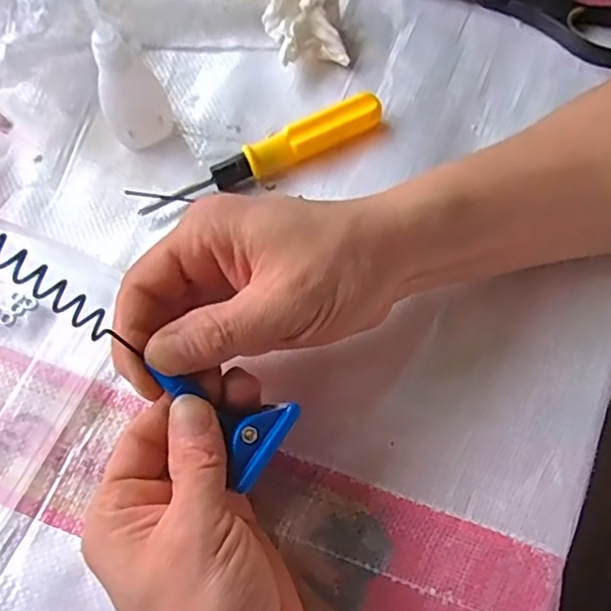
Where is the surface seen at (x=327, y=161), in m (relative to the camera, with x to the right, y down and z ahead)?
(0.013, -0.077, 0.357)

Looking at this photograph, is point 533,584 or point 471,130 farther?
point 471,130

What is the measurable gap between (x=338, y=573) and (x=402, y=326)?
0.130 m

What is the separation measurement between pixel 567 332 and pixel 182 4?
0.306m

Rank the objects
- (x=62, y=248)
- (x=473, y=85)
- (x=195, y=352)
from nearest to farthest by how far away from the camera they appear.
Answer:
(x=195, y=352) → (x=62, y=248) → (x=473, y=85)

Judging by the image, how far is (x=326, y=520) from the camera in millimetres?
264

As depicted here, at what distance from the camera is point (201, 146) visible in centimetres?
37.6

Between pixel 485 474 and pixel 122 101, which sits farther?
pixel 122 101

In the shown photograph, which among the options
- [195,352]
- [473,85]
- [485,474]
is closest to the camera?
[195,352]

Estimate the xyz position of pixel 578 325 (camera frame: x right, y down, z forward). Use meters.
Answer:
(0.142, 0.012, 0.306)

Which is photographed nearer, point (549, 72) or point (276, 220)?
point (276, 220)

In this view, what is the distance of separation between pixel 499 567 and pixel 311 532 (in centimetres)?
8.9

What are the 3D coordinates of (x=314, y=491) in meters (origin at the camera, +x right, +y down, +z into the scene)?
(0.004, 0.090, 0.271)

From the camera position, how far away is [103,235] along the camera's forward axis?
0.352 metres

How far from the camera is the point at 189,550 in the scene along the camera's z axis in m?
0.192

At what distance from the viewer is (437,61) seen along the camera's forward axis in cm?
38.8

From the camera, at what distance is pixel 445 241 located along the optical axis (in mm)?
264

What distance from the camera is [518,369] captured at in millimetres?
294

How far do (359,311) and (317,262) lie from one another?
28 mm

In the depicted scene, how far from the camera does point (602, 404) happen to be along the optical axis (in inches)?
11.12

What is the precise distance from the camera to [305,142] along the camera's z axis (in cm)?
35.0

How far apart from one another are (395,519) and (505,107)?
252 mm

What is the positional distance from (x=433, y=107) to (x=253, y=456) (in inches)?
9.53
